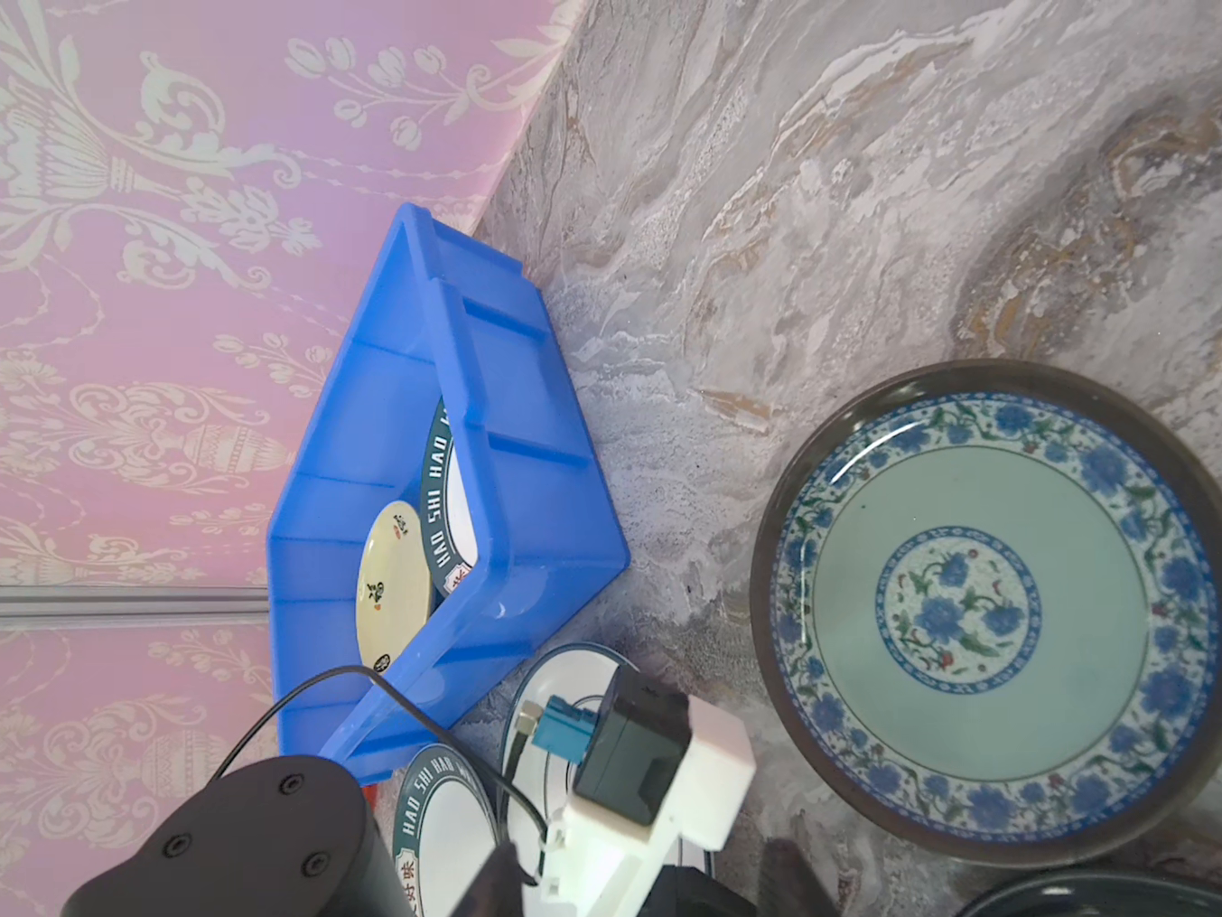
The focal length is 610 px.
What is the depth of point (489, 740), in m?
0.44
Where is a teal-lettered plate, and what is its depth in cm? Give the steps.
Pixel: (1009, 607)
Endpoints: (807, 755), (1202, 468)
Apparent size = √((1202 - 807)² + (755 - 468)²) = 488 px
Real size ≈ 14.8 cm
Depth = focal length × real size / apparent size = 610 × 14.8 / 488 = 18.5 cm
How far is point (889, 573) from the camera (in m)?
0.23
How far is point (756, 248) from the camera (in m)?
0.29
